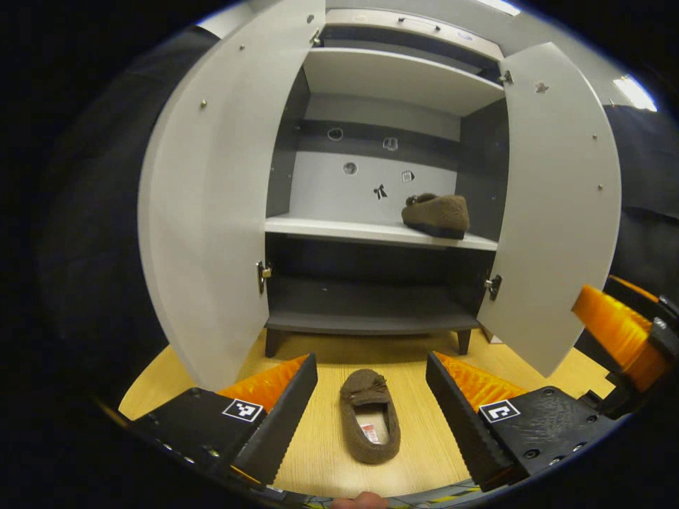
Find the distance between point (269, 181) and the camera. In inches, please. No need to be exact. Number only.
17
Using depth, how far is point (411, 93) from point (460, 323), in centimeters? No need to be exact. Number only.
77
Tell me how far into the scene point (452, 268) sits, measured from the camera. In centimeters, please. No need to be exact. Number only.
64
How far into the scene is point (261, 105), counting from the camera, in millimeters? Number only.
255
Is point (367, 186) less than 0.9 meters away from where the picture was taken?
Yes
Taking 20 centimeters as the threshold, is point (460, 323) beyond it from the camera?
Yes
